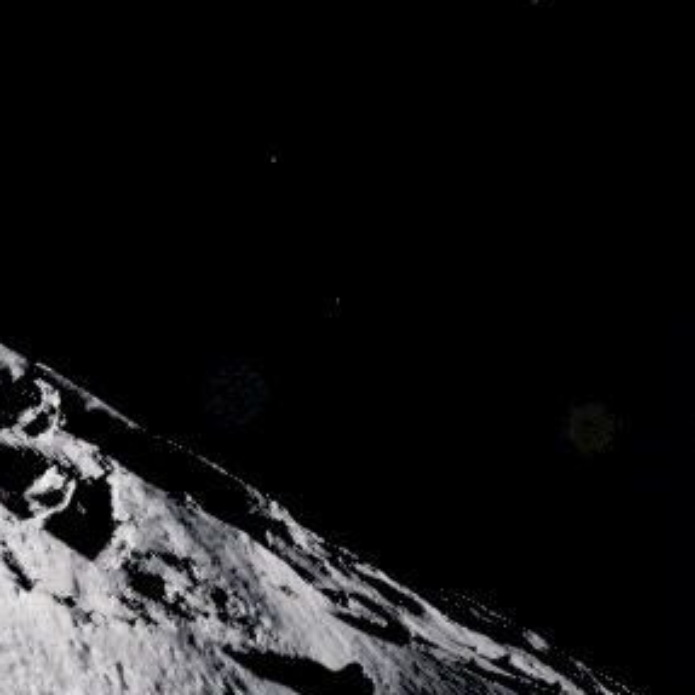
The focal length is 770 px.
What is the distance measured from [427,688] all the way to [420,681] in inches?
50.3

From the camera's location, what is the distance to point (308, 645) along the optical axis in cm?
5599

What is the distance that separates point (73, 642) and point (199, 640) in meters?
12.5

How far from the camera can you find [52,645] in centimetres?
3064

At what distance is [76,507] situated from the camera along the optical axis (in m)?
44.8

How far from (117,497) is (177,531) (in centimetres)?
826

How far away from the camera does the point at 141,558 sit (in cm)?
4834

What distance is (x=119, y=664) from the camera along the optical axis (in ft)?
110

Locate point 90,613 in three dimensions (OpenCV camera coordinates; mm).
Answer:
(-11505, 12413, 36013)

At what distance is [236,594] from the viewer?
54390 millimetres

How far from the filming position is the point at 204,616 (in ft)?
156

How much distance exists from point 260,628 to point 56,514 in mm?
17243

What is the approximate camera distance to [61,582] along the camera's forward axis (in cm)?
3746

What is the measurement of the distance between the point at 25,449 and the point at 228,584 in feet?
54.3

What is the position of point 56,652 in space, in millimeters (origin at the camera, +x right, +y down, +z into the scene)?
(-10967, 11918, 30287)

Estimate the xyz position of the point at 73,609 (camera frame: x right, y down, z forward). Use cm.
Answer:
(-1215, 1208, 3578)

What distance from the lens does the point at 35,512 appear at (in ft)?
133

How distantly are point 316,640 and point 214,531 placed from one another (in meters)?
12.6
